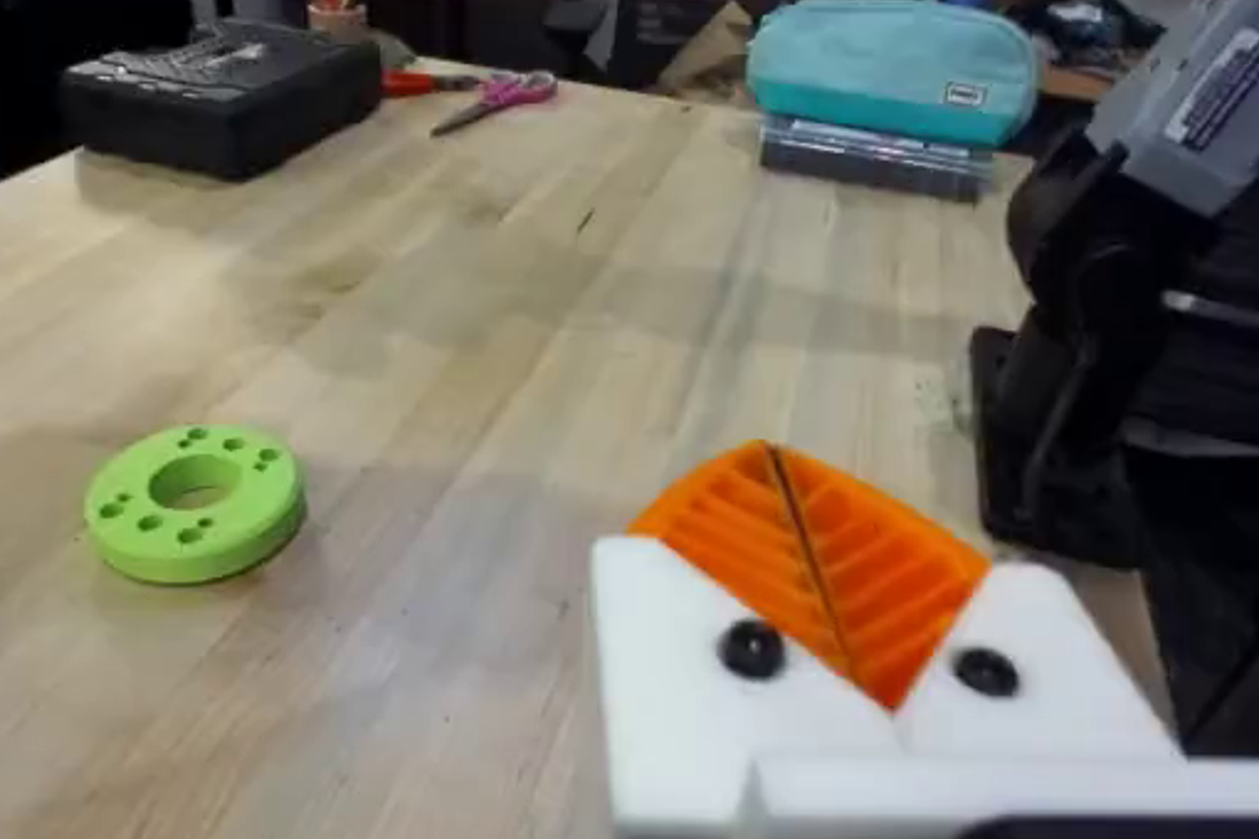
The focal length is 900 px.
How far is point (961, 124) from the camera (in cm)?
73.7
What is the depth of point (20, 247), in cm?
59.8
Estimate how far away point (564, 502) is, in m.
0.427
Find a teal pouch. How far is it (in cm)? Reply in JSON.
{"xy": [917, 70], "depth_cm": 73.4}
